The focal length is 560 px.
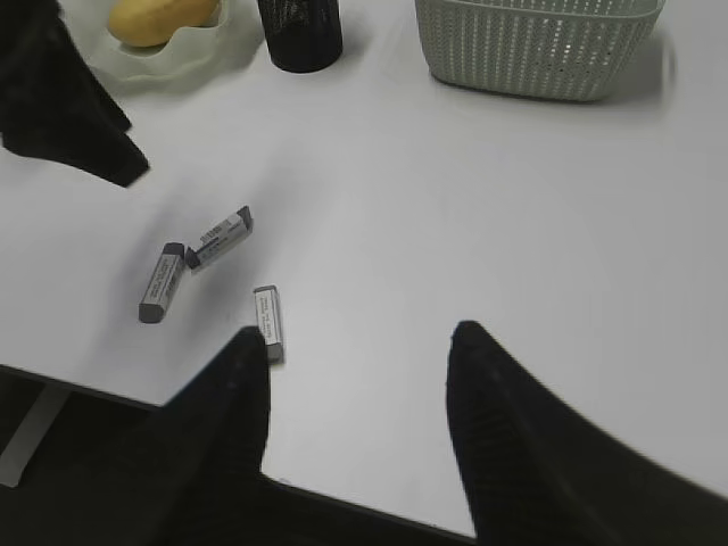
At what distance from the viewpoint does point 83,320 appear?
1.319ft

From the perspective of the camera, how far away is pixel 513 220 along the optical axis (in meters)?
0.425

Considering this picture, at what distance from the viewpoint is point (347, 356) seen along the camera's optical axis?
0.368 m

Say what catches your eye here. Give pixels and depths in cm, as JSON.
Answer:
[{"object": "dark pen holder", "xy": [298, 34], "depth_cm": 52.6}, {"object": "eraser", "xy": [267, 322], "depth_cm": 37.6}]

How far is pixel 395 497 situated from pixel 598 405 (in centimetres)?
13.2

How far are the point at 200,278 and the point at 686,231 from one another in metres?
0.356

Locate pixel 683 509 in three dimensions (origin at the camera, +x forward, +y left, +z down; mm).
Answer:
(60, -34, 28)

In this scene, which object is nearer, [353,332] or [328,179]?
[353,332]

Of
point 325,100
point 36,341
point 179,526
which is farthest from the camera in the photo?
point 325,100

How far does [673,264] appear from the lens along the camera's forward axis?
39.0 centimetres

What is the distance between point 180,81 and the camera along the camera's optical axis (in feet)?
1.843

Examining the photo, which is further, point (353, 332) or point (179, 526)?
point (353, 332)

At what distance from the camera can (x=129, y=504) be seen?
0.200 ft

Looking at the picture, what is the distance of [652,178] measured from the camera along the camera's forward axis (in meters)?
0.439

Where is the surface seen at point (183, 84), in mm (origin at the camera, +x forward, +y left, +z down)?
(558, 181, -165)

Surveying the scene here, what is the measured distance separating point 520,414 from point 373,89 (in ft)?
1.586

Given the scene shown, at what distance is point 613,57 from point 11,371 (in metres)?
0.504

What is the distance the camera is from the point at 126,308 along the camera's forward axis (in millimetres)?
404
